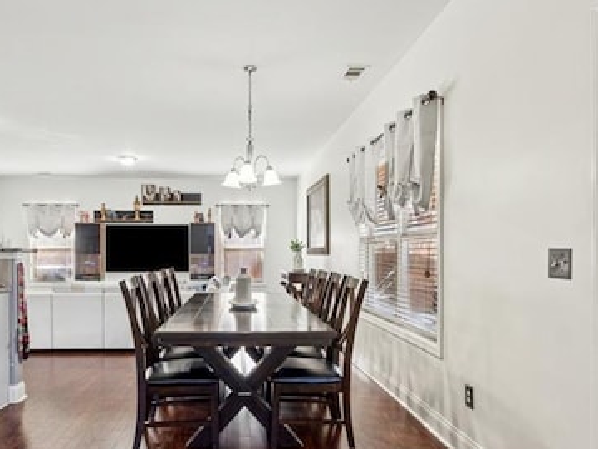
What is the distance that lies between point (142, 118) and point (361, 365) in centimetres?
329

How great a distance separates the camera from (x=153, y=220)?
8.32 meters

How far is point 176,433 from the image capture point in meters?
3.19

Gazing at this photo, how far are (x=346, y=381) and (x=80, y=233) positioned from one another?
6.39m

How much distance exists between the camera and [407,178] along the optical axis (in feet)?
11.5

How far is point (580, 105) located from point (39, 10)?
2.78m

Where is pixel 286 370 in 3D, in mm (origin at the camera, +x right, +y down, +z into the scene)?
(-78, 849, 2998)

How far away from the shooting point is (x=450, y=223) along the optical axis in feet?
10.3

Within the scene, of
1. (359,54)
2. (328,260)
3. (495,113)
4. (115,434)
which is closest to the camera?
(495,113)

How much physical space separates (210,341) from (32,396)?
96.6 inches

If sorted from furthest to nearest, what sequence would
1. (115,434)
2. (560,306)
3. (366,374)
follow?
(366,374), (115,434), (560,306)

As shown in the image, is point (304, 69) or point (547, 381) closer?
point (547, 381)

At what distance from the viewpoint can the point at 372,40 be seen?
3.58m

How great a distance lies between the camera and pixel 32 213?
8129 millimetres

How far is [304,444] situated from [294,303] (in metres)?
1.16

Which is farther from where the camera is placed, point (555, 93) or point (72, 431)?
point (72, 431)

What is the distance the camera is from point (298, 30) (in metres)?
3.35

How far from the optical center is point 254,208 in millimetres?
8567

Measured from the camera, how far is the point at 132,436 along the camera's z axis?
3114mm

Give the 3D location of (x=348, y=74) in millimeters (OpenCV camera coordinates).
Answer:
(363, -1146, 4154)

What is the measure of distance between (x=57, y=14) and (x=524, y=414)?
3.21 metres

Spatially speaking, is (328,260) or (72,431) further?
(328,260)

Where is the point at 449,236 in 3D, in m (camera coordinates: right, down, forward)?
(0.88, 0.08, 3.18)
